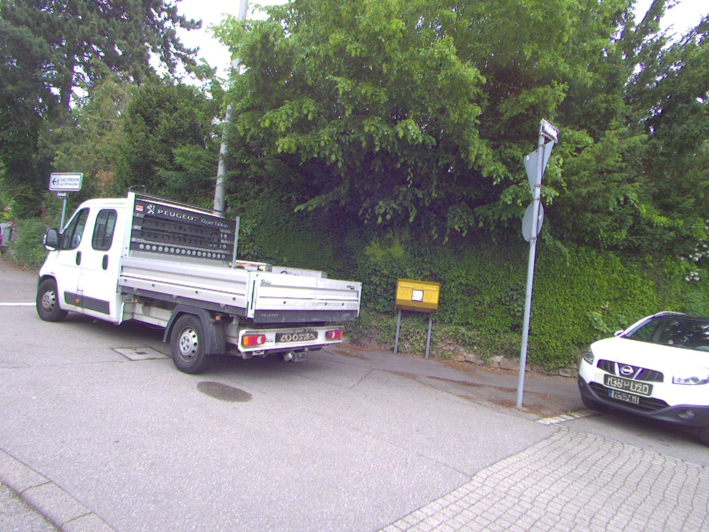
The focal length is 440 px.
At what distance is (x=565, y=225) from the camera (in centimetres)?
829

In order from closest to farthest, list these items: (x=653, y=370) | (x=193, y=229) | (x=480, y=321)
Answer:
(x=653, y=370)
(x=193, y=229)
(x=480, y=321)

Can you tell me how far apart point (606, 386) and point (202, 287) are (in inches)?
211

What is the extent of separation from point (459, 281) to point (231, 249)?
4.45 meters

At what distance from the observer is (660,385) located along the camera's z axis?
5191 mm

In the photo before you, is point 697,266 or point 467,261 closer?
point 467,261

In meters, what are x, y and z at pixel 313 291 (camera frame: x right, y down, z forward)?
(-0.52, 0.32, 5.63)

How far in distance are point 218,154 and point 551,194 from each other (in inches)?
306

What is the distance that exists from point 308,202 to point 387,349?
3431 mm

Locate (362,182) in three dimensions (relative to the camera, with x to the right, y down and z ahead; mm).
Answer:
(163, -1477, 8081)

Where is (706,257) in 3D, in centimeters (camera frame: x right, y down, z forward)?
(785, -17, 940)

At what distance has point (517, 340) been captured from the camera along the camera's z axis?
8756 millimetres

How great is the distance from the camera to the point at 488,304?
344 inches

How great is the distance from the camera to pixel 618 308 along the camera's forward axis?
348 inches

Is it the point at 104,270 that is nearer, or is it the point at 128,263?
the point at 128,263

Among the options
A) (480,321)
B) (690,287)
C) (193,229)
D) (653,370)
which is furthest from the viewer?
(690,287)

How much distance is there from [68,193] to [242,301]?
1200cm

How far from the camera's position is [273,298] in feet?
16.6

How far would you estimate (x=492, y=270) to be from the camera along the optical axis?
8.75 meters

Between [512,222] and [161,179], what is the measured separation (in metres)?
8.38

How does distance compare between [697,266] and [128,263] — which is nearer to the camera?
[128,263]

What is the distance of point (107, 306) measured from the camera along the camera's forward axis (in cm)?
668

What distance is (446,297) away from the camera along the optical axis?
880 cm
